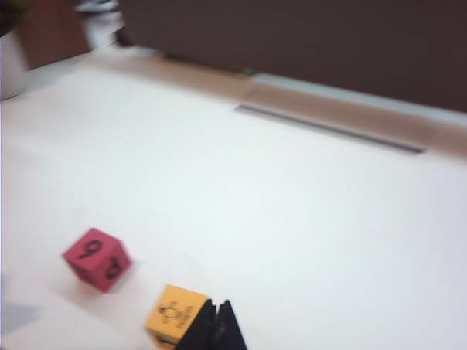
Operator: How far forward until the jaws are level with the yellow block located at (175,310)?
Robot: about 17.8 centimeters
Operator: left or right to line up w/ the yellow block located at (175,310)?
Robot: left
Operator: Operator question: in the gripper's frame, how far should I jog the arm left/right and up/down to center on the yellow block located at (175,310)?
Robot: 7.4 centimeters to the left, 22.9 centimeters down
